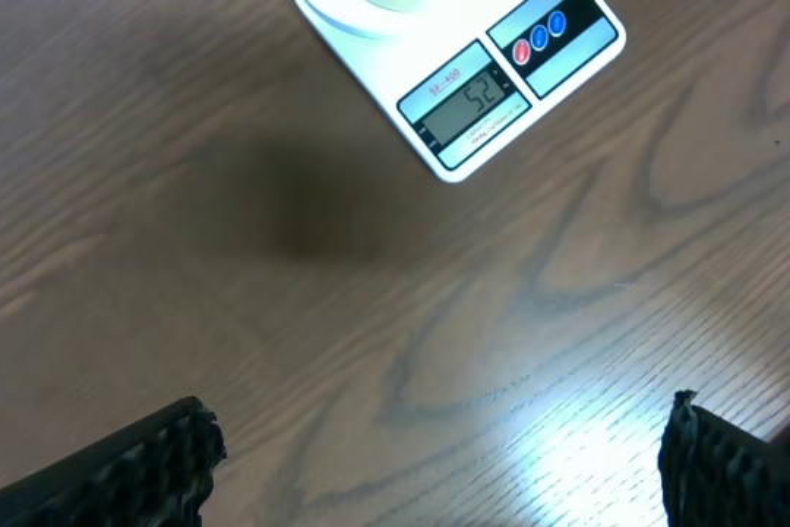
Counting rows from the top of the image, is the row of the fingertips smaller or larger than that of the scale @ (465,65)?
The row number is larger for the fingertips.
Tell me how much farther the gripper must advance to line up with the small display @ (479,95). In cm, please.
I'd say 24.3 centimeters.
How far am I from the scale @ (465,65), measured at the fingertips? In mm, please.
The fingertips are 257 millimeters from the scale @ (465,65).
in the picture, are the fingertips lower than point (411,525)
No.
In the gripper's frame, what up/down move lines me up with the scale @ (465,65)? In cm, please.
The up/down offset of the scale @ (465,65) from the tool axis, in the gripper's frame, is 5.3 centimeters up.
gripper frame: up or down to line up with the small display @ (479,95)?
In the gripper frame, pointing straight at the small display @ (479,95) requires the gripper to move up.
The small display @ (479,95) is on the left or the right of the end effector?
That's right.
